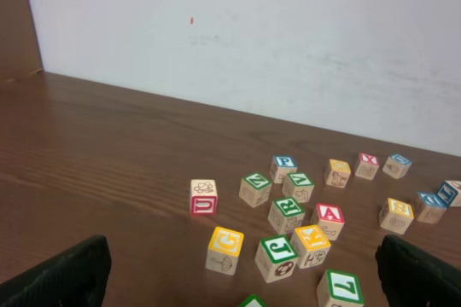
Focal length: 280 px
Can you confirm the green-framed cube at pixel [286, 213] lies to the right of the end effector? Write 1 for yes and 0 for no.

1

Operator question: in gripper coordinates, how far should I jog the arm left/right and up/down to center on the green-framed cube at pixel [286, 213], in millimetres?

51 mm right, then 127 mm down.

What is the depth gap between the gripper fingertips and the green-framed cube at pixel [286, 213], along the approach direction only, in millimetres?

182 mm.

